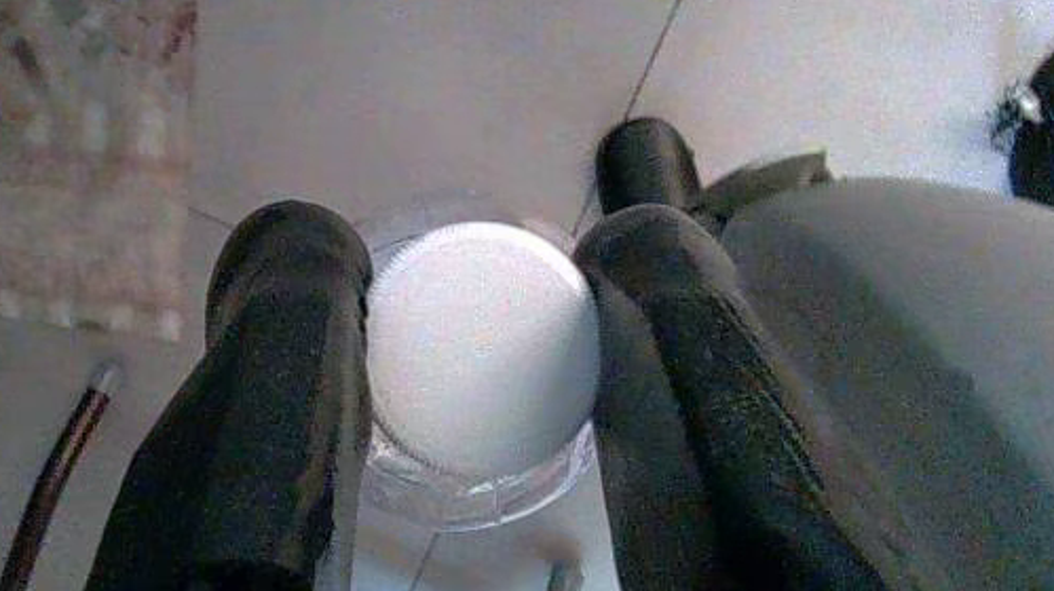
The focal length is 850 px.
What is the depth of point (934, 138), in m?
0.56
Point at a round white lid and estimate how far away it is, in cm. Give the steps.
Pixel: (476, 351)
Opposite edges: (483, 222), (483, 475)
Size in pixels = 475 − 222 = 253 px
True size ≈ 2.7 cm
Depth = focal length × true size / size in pixels = 850 × 2.7 / 253 = 9.1 cm
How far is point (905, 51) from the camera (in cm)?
56.0
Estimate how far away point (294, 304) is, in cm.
7.9
